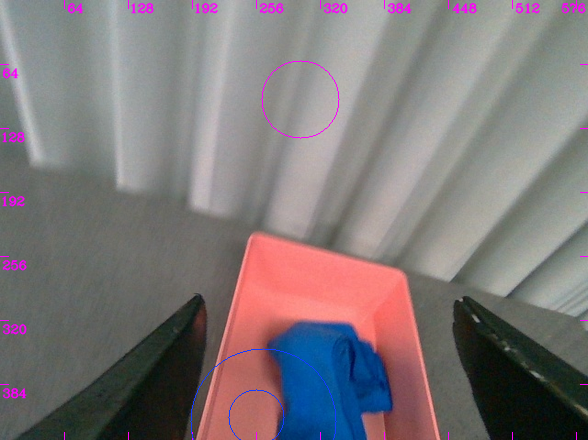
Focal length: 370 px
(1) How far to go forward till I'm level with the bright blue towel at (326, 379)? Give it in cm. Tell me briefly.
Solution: It's 19.5 cm.
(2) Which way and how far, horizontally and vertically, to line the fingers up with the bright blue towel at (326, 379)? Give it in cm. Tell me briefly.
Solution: Correction is 2.8 cm right and 29.2 cm down.
